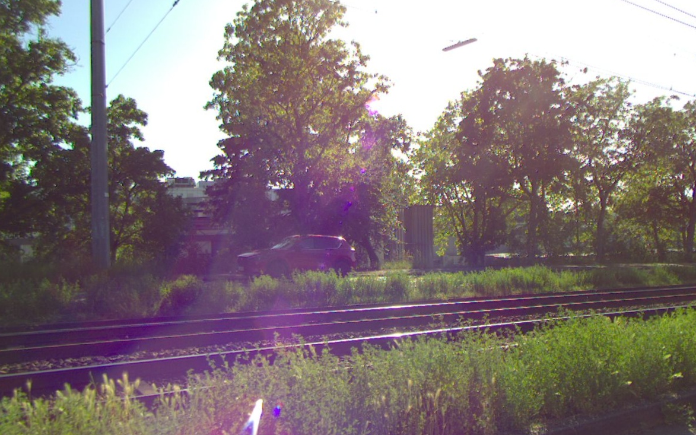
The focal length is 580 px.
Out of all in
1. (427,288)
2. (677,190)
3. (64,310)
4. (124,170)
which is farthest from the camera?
(677,190)

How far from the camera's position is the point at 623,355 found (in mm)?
5056

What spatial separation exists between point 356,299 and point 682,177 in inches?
1722

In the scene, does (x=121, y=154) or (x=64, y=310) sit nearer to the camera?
(x=64, y=310)

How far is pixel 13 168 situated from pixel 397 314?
16.7 meters

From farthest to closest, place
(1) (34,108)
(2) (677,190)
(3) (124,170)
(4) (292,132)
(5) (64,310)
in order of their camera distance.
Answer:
(2) (677,190)
(4) (292,132)
(3) (124,170)
(1) (34,108)
(5) (64,310)

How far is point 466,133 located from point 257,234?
2039 centimetres

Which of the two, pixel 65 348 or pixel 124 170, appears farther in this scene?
pixel 124 170

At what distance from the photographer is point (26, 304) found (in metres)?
9.57

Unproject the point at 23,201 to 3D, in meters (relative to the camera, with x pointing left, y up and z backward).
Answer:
(12.72, 0.59, -22.60)

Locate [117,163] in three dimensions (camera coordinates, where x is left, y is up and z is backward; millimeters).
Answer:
(10146, 2265, -25541)

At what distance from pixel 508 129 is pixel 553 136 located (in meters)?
3.36

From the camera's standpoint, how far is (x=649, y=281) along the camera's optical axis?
19.4 meters

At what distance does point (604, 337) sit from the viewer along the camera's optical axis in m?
5.04

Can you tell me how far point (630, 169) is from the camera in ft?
137

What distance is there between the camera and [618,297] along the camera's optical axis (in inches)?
567

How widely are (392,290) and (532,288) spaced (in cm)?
476

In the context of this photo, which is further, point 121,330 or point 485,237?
point 485,237

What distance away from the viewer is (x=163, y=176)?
2796 centimetres

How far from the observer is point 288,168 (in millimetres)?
27071

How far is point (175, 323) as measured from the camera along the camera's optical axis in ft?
33.8

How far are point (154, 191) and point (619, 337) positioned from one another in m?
25.1

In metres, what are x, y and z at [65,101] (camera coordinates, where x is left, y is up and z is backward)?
(10.48, 4.12, -21.52)
